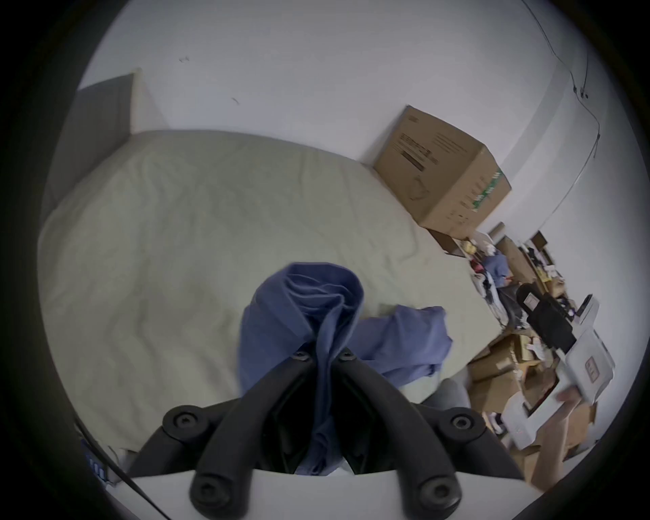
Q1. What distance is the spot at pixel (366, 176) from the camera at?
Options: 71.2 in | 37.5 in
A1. 37.5 in

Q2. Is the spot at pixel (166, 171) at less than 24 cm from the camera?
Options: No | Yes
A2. No

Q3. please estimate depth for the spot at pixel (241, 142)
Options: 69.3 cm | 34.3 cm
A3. 69.3 cm

